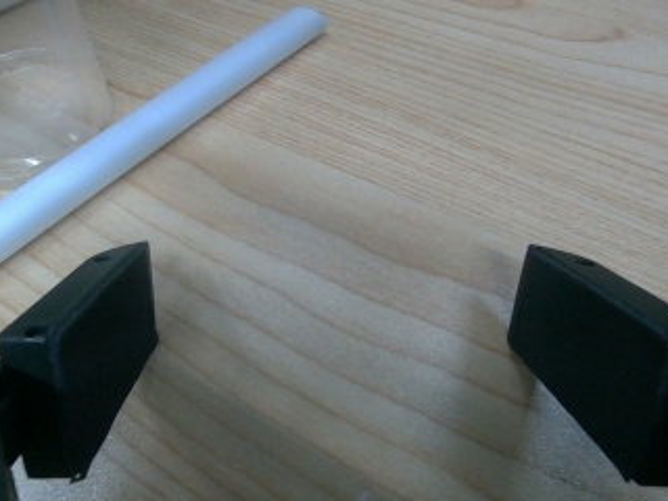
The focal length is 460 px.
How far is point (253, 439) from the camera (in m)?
0.092
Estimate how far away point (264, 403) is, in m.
0.095
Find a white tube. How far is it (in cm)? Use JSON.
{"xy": [105, 136], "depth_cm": 11.8}
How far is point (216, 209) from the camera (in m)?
0.118
